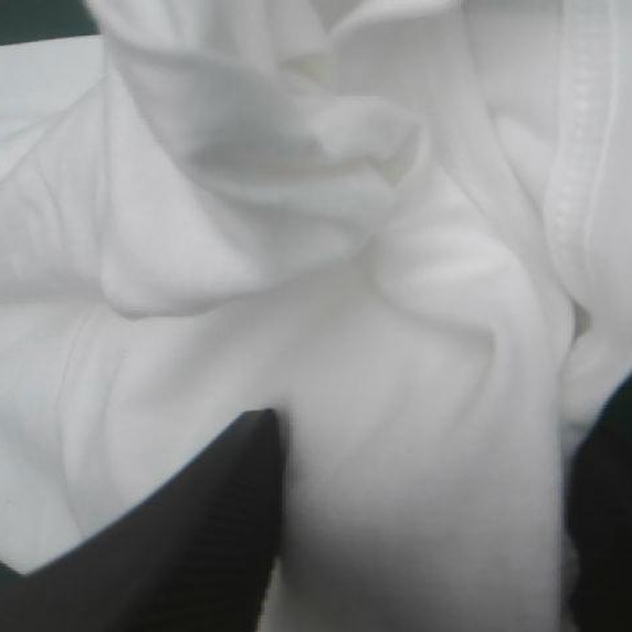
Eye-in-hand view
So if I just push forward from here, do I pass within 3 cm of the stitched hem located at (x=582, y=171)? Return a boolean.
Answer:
False
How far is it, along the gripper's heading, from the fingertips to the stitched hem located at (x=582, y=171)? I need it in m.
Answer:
0.006 m.
